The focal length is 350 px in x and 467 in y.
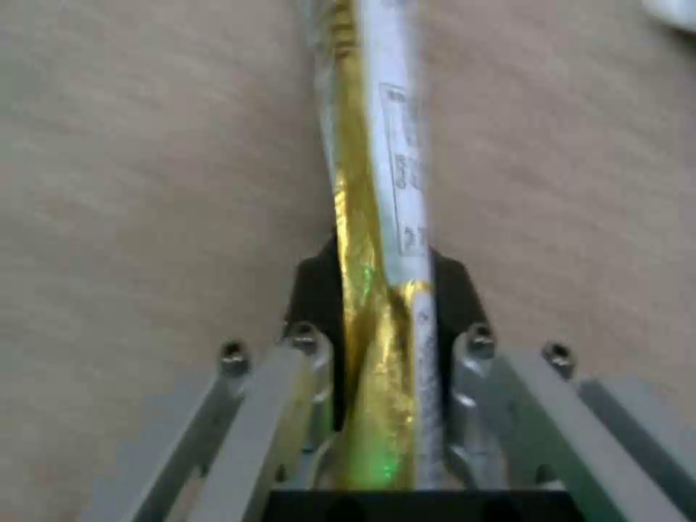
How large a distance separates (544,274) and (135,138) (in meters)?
0.154

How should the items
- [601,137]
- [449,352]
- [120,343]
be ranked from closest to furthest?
1. [449,352]
2. [120,343]
3. [601,137]

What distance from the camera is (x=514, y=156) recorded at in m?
0.138

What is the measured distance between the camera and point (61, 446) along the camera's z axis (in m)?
0.111

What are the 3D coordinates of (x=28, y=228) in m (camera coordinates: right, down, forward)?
(-0.107, -0.008, 0.116)

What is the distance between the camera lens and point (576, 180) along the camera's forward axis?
139 mm

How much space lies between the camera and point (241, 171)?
125 millimetres

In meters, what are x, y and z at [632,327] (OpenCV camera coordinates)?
(0.110, 0.019, 0.135)

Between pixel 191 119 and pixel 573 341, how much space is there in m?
0.154

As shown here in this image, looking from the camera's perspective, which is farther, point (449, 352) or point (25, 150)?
point (25, 150)

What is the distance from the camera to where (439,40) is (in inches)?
5.48

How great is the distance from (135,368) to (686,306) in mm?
206

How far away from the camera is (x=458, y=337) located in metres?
0.090

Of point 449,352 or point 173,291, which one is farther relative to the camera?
point 173,291

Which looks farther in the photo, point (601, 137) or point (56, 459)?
point (601, 137)

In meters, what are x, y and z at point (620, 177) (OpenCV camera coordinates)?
(0.110, -0.026, 0.141)

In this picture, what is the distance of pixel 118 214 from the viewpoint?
12.0 centimetres

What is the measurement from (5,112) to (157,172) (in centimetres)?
5.2

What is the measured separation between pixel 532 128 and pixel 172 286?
14.2 cm

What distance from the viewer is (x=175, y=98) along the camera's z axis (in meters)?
0.126

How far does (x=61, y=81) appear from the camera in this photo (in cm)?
12.2

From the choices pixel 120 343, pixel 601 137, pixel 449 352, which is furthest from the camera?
pixel 601 137
